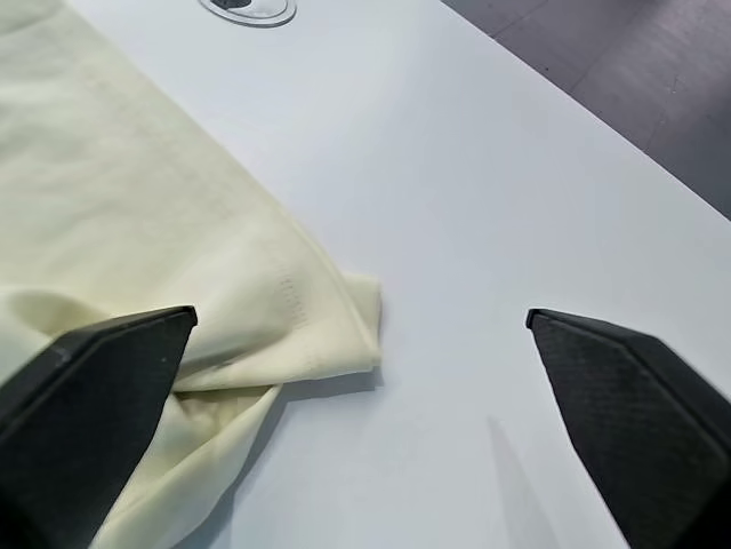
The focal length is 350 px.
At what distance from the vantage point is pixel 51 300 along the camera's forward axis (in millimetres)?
114

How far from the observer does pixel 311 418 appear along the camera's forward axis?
0.427 ft

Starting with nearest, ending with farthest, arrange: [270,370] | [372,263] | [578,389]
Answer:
[578,389], [270,370], [372,263]

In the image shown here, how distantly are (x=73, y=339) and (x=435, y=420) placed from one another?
123 mm

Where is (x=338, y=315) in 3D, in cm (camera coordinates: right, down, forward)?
(-1.2, 0.8, 13.7)

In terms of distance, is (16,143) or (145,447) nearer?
(145,447)

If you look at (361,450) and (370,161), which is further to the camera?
(370,161)

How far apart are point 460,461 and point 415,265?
8.9cm

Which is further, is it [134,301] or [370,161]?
[370,161]

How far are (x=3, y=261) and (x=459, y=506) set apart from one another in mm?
189

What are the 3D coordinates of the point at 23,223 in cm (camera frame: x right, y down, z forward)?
(-13.1, -2.7, 13.0)

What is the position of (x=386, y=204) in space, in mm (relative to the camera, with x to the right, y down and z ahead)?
(10, -49, 187)

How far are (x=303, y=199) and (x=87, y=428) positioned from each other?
0.436 ft

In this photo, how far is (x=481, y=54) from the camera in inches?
10.78

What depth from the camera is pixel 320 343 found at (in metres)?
0.131

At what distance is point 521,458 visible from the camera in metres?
0.147

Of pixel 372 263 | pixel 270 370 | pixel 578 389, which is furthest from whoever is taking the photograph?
pixel 372 263

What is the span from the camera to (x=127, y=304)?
5.07 inches

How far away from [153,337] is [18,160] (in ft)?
0.424

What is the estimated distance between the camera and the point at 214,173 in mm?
159

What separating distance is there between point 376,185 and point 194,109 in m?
0.101

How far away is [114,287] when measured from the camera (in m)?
0.131

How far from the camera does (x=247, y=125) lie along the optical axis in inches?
7.26
